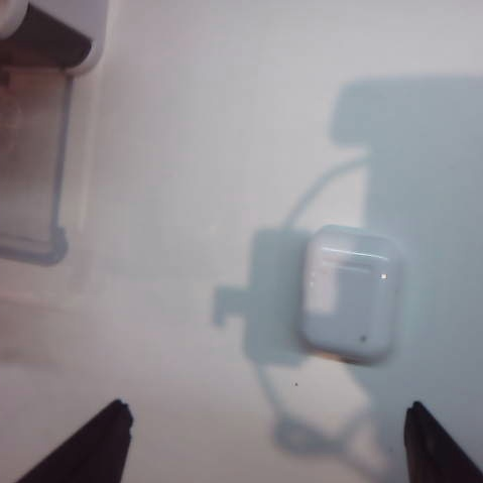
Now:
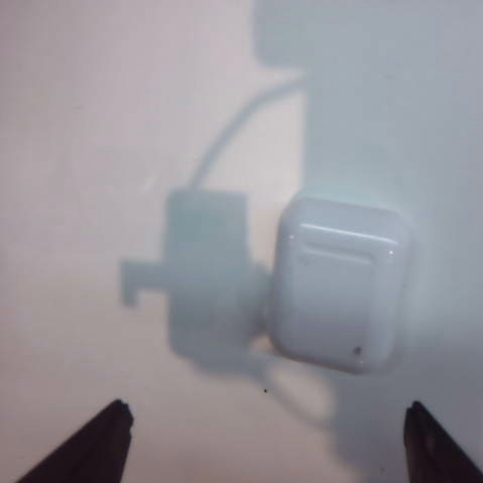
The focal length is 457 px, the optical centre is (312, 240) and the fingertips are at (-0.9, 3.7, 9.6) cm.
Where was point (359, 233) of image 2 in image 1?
[362, 253]
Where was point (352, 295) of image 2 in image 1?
[357, 297]
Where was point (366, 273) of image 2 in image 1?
[367, 280]
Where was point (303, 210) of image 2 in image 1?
[323, 237]
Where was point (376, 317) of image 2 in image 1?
[375, 312]
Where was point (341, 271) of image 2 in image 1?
[350, 278]
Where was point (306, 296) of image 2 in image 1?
[324, 298]
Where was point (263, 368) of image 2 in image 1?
[300, 364]
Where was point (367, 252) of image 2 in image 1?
[367, 264]
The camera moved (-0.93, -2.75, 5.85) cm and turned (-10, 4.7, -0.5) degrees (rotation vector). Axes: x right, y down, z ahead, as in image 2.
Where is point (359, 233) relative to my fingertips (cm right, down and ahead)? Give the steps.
Match in image 1: (362, 253)
Lens distortion: small
Without the rotation = (362, 253) rotated by (10, -4.7, 0.5) degrees = (325, 173)
Parallax in y = 173 - 233 = -60 px
Pixels from centre = 173 - 240 = -67 px
Depth = (focal length * move down - pixels from centre * move ahead) / parallax = (457 * (-2.75) - (-67) * 5.85) / (-60) = (-1256.75 - (-391.95)) / (-60) = -864.8 / (-60) = 14.4 cm
Right of the camera = (x - centre x) * depth / focal length = (359 - 312) * 14.4 / 457 = 1.5 cm
Down from the camera = (y - centre y) * depth / focal length = (233 - 240) * 14.4 / 457 = -0.2 cm
From the fingertips = (right, down, depth) - fingertips = (1.5, -0.2, 14.4) - (-0.9, 3.7, 9.6) = (2.4, -3.9, 4.8) cm
Between the fingers? no
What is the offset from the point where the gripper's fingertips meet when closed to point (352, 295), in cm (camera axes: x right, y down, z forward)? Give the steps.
Match in image 1: (357, 297)
Lens distortion: small
Without the rotation = (357, 297) rotated by (10, -4.7, 0.5) degrees = (319, 217)
Parallax in y = 217 - 295 = -78 px
Pixels from centre = 217 - 240 = -23 px
Depth = (focal length * move down - pixels from centre * move ahead) / parallax = (457 * (-2.75) - (-23) * 5.85) / (-78) = (-1256.75 - (-134.55)) / (-78) = -1122.2 / (-78) = 14.4 cm
Right of the camera = (x - centre x) * depth / focal length = (352 - 312) * 14.4 / 457 = 1.3 cm
Down from the camera = (y - centre y) * depth / focal length = (295 - 240) * 14.4 / 457 = 1.7 cm
From the fingertips = (right, down, depth) - fingertips = (1.3, 1.7, 14.4) - (-0.9, 3.7, 9.6) = (2.2, -2.0, 4.8) cm
Between the fingers? no
